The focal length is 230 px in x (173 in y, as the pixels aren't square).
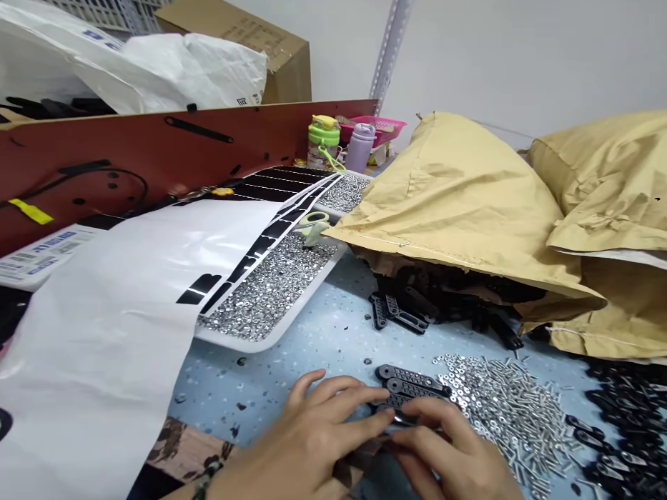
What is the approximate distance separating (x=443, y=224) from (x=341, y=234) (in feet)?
0.530

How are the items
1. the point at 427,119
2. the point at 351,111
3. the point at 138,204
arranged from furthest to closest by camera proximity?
the point at 351,111 → the point at 427,119 → the point at 138,204

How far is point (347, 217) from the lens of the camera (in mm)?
415

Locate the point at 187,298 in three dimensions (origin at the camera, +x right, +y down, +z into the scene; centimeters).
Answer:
(-15.5, 7.1, 27.6)

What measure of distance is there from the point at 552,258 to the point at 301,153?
69.7 cm

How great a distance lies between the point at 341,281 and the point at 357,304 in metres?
0.064

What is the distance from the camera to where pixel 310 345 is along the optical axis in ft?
1.040

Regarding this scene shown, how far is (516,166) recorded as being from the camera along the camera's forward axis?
36.9cm

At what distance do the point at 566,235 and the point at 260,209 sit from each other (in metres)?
0.485

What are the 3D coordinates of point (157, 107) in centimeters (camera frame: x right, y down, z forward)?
(-46.5, -51.3, 69.3)

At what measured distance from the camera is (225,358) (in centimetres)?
29.9

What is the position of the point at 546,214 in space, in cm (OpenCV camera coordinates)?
(35.0, -7.7, 31.7)

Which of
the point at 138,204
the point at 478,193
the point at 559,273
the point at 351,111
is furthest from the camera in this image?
the point at 351,111

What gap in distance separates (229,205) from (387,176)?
0.298 metres

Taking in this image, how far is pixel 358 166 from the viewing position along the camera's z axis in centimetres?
72.0

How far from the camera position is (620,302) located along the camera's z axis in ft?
0.992

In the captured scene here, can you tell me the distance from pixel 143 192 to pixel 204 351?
0.342 meters

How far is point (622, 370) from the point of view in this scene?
1.002 feet

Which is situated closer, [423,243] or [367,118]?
[423,243]

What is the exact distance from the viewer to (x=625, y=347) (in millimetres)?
294

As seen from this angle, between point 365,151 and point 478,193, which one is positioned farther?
point 365,151

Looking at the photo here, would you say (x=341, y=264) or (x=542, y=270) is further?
(x=341, y=264)

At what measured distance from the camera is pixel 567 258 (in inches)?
11.59
